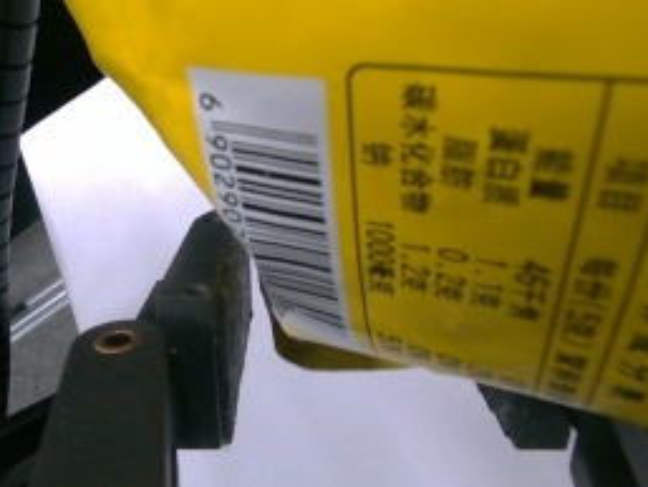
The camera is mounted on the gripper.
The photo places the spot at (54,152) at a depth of 0.35 m.
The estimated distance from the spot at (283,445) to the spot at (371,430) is 0.03 m.
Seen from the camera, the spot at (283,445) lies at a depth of 0.20 m.
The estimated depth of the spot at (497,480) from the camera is 0.17 m.
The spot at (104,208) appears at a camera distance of 0.30 m.
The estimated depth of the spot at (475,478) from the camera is 0.17 m.
